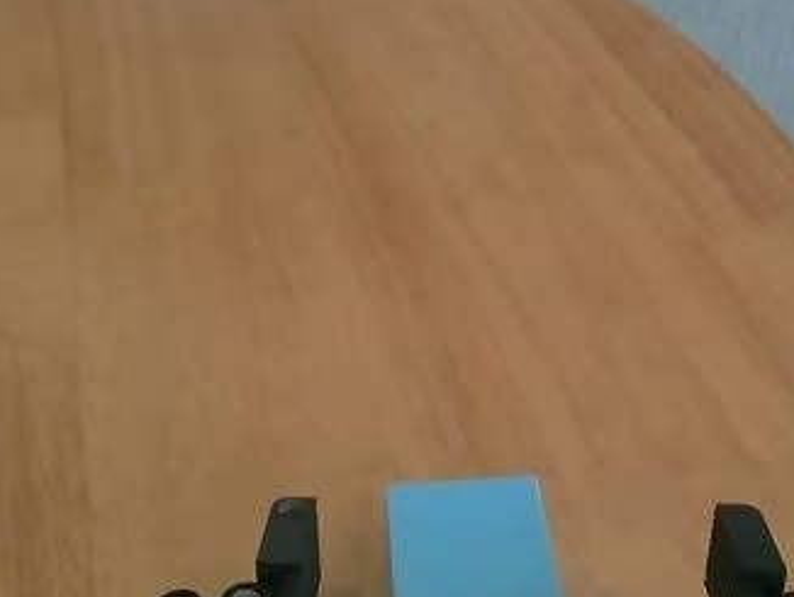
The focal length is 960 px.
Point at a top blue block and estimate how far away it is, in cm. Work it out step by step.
Pixel: (473, 551)
Endpoints: (393, 558), (551, 547)
Size in pixels = sqrt((551 - 393)**2 + (558 - 547)**2) = 158 px
Real size ~ 2.9 cm
Distance from the camera = focal length * real size / size in pixels = 960 * 2.9 / 158 = 17.6 cm
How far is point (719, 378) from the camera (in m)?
0.247
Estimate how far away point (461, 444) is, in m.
0.228
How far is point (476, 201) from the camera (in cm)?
29.2
